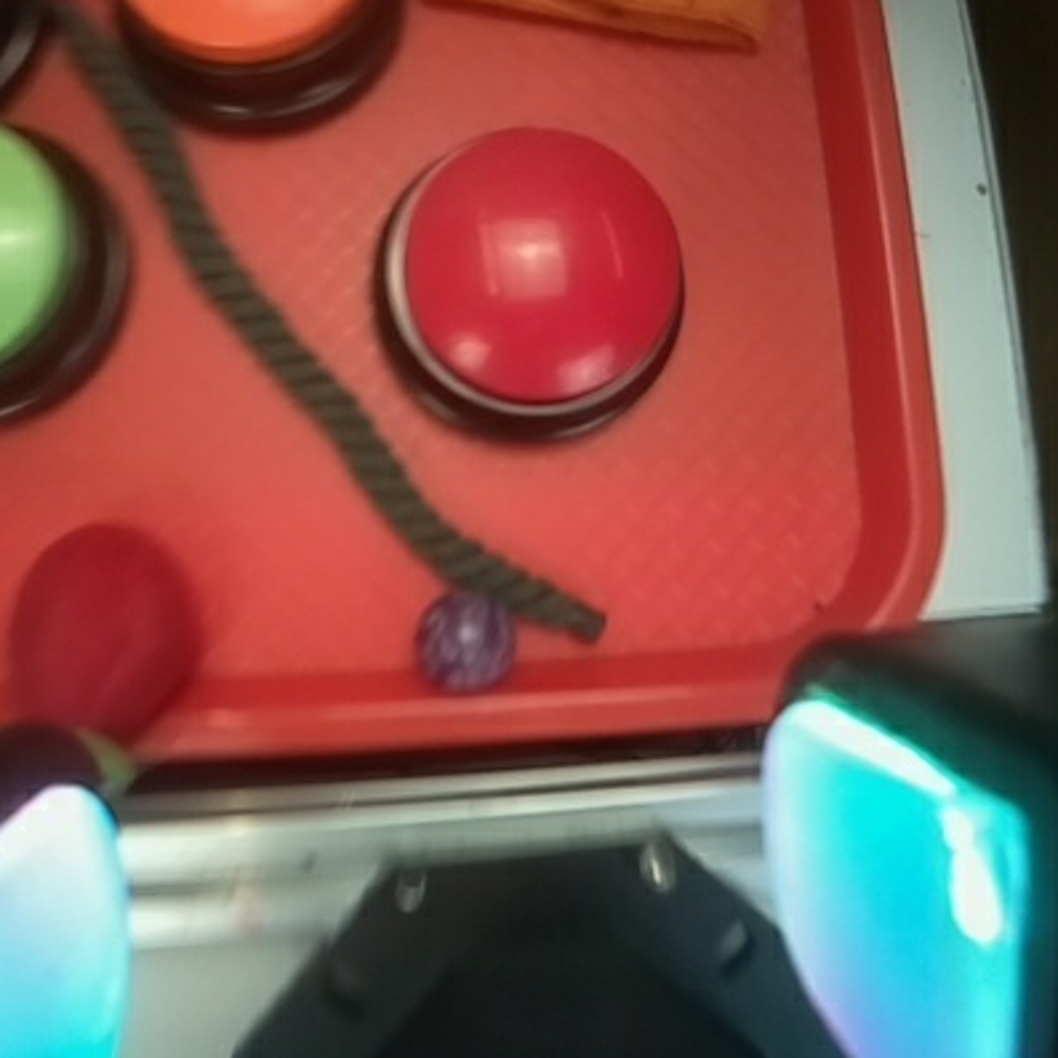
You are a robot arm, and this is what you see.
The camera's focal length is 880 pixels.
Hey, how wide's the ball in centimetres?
2.5 cm

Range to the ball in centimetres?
22.3 cm

